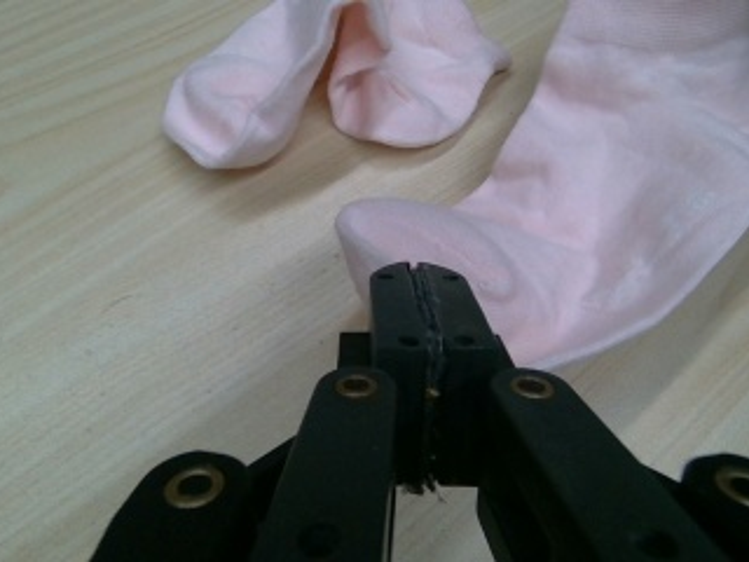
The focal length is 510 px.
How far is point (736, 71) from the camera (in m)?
0.161
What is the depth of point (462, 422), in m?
0.077
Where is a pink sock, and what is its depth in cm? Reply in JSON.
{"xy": [415, 64], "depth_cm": 19.8}
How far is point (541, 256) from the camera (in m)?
0.136
